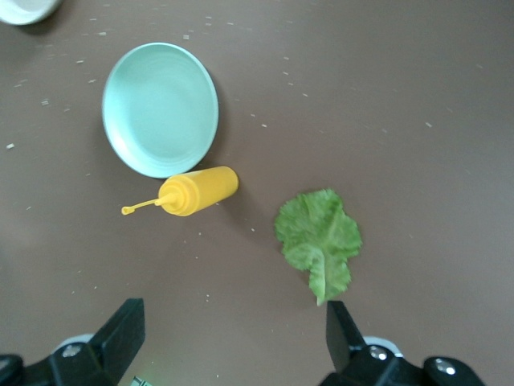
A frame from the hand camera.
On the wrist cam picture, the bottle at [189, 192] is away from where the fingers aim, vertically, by 4.1 centimeters up.
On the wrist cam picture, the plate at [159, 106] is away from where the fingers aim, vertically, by 16.0 centimeters up.
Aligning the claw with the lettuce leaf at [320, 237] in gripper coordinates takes 10.1 centimeters right and 3.4 centimeters down.
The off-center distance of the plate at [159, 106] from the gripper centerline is 14.3 centimeters left.
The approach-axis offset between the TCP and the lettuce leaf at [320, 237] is 27.8 centimeters.
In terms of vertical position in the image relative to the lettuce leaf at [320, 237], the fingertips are further down.
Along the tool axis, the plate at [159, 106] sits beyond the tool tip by 34.7 centimeters.
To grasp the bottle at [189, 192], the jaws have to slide left.
